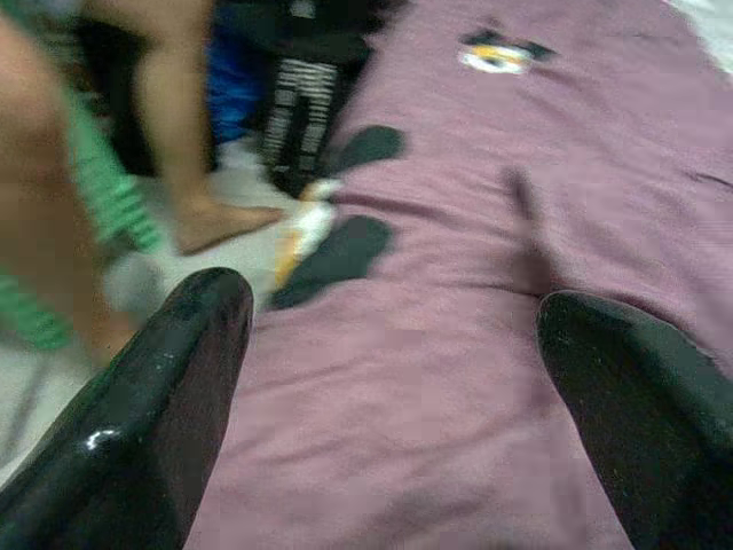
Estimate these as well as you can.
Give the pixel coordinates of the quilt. <481, 288>
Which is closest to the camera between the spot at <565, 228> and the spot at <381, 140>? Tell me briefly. The spot at <565, 228> is closer to the camera.
